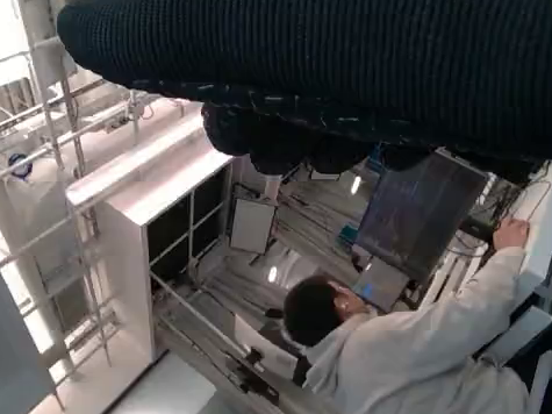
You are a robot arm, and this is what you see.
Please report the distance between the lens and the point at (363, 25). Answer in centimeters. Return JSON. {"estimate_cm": 6.4}
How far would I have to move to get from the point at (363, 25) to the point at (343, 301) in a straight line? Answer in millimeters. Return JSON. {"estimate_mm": 1171}
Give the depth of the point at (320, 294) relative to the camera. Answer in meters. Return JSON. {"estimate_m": 1.205}
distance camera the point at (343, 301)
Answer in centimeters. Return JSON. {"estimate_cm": 119.3}
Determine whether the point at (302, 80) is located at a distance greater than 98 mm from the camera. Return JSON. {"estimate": false}
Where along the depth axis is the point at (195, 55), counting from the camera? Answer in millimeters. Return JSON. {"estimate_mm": 76}
